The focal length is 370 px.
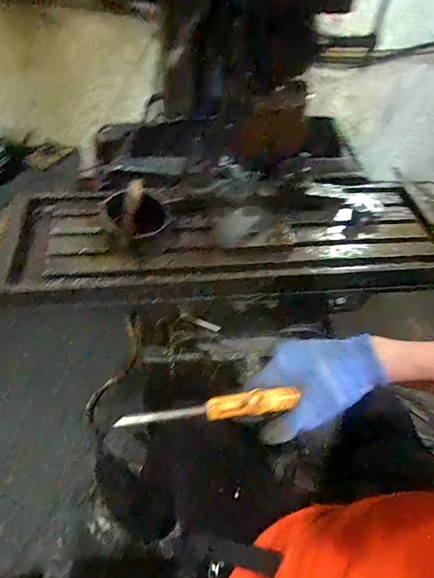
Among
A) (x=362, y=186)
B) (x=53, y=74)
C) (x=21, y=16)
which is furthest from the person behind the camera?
(x=53, y=74)

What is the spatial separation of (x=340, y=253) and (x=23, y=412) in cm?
123.0

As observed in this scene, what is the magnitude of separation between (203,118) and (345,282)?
480 millimetres

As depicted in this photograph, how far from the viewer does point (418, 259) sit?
65.0 centimetres

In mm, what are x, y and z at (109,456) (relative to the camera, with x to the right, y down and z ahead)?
(-310, 486, 1045)

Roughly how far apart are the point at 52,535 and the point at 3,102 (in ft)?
5.412

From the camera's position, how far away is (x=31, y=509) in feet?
3.739

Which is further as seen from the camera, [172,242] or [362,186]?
[362,186]

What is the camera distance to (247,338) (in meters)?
0.684

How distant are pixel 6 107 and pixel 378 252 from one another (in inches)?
65.24

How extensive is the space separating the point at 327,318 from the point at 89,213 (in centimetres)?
46.6

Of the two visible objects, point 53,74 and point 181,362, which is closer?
point 181,362

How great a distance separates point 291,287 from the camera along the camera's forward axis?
63.2 centimetres

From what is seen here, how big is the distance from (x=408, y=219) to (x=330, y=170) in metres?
0.170

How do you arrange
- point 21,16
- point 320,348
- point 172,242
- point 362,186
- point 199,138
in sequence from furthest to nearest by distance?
point 21,16 > point 199,138 > point 362,186 > point 172,242 > point 320,348

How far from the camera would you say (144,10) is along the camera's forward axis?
1267 millimetres

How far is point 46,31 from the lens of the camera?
1.417m

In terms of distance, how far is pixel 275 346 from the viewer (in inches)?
27.75

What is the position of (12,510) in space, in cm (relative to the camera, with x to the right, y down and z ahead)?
(-63.9, 69.8, 111.2)

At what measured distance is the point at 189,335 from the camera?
685 mm

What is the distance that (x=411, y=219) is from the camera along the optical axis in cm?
71.4

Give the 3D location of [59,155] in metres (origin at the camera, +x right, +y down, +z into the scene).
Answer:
(-0.630, -0.529, 1.502)

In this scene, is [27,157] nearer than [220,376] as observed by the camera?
No
